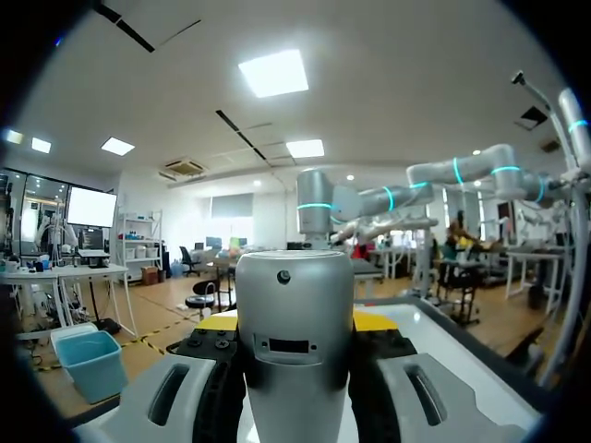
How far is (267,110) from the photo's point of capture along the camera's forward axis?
215.2 centimetres

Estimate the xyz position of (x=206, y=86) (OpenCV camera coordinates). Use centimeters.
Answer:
(-101.2, -153.7, 151.8)

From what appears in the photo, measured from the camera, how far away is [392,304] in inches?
25.62

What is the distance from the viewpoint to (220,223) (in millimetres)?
5141

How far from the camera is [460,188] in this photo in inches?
141.19

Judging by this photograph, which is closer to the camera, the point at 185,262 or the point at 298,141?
the point at 298,141

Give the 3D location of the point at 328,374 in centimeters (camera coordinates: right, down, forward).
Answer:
(1.2, 6.1, 6.5)

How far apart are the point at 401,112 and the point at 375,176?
2356 mm

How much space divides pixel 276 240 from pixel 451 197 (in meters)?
4.761

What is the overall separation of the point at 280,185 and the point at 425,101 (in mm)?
3906

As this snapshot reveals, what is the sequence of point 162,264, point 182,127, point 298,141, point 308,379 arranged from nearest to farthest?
point 308,379 → point 182,127 → point 298,141 → point 162,264

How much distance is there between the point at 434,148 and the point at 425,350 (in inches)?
148.63

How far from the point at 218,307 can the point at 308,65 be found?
2.868 m

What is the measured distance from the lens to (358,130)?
2.636m

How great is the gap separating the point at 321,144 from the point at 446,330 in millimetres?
3230

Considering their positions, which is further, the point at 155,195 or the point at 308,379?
the point at 155,195

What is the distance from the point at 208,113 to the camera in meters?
2.028

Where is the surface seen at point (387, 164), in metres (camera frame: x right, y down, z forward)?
(1.853, -1.351, 3.712)

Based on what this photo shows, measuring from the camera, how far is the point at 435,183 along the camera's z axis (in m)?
0.635

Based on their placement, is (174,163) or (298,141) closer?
(298,141)

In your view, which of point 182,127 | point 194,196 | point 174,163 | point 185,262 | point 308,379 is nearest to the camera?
point 308,379

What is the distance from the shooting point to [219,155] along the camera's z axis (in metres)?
3.314

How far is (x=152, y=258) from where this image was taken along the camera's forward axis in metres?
3.519
